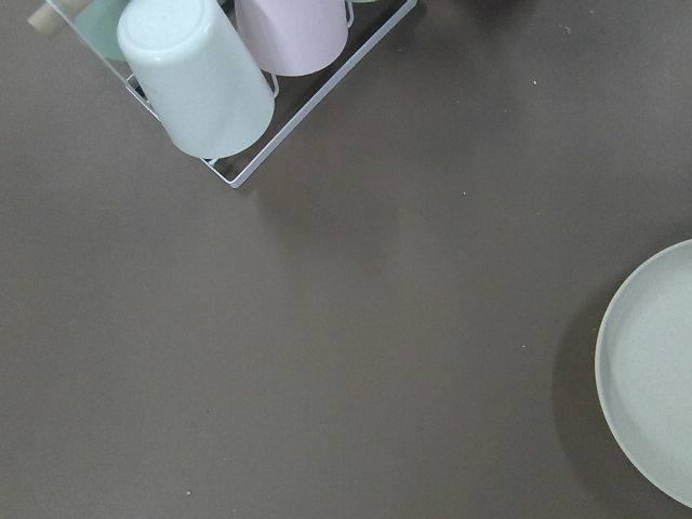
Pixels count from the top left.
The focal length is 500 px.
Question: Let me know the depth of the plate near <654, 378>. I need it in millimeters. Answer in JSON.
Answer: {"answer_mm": 373}

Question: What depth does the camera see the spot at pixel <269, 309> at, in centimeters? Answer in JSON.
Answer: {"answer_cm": 40.4}

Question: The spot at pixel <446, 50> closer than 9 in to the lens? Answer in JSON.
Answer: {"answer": false}

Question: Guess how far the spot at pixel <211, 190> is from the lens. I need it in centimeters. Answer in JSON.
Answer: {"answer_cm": 42.1}

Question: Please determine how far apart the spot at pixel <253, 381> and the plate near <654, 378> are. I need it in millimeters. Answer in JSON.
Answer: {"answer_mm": 303}

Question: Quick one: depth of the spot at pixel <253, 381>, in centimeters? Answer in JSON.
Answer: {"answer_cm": 39.6}

